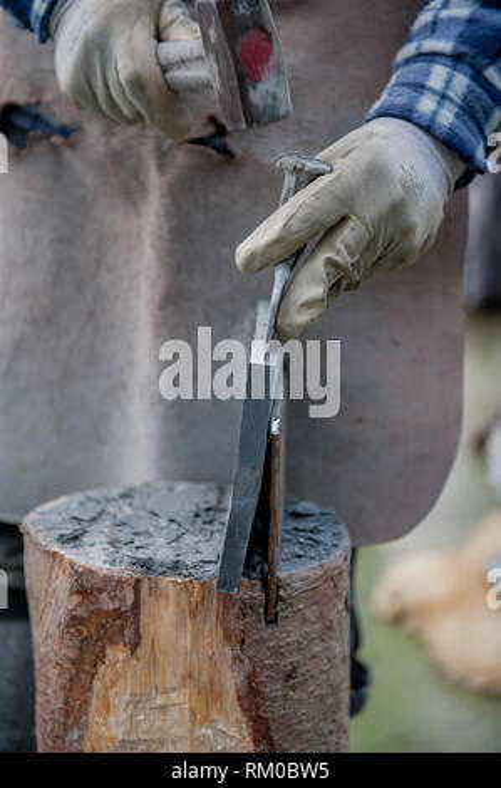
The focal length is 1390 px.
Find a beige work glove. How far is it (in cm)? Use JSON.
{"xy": [356, 217], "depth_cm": 102.3}
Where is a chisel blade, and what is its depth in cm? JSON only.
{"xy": [247, 475], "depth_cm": 96.8}
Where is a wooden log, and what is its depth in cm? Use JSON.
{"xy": [181, 631], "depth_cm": 103.6}
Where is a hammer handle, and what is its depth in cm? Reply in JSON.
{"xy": [185, 66], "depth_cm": 107.5}
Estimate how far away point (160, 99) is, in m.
1.100
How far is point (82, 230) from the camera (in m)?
1.288
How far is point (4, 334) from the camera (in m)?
1.310
